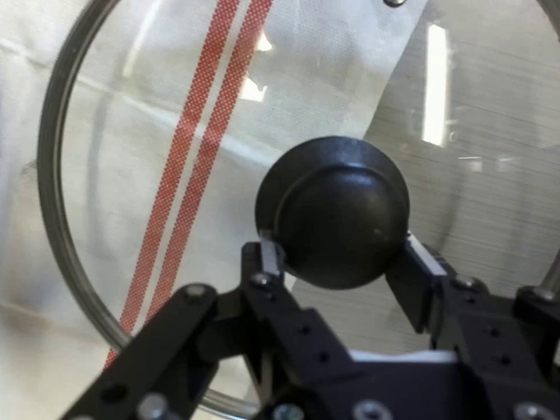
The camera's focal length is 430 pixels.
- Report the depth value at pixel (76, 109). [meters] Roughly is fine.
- 0.22 meters
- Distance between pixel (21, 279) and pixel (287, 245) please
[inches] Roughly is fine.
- 7 inches
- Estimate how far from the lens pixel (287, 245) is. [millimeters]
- 160 millimeters
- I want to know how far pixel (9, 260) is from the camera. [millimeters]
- 247 millimeters
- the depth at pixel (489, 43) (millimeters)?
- 229 millimeters
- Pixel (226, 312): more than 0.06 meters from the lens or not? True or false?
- true
